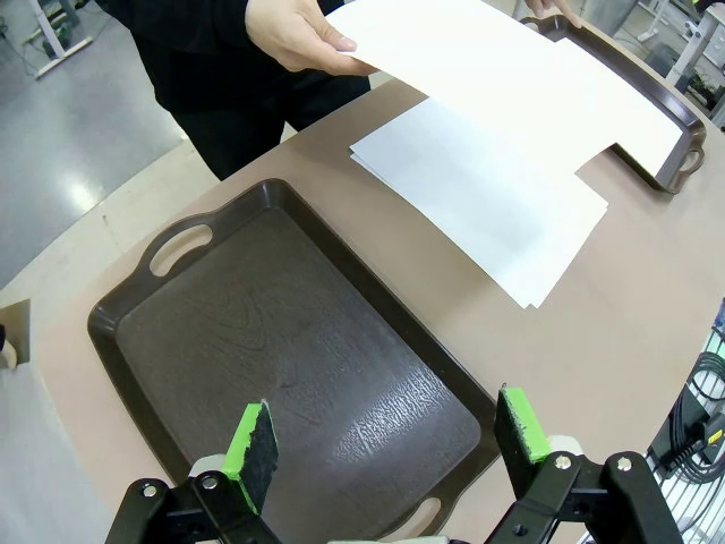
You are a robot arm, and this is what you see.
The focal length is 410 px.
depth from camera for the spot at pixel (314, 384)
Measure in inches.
15.4
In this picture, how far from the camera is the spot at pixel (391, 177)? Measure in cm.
50.0
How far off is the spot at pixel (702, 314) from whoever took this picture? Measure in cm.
43.4
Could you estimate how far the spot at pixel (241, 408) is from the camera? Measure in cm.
37.1
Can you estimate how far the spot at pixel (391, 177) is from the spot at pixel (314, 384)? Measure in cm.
26.9
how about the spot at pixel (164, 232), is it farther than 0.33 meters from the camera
Yes
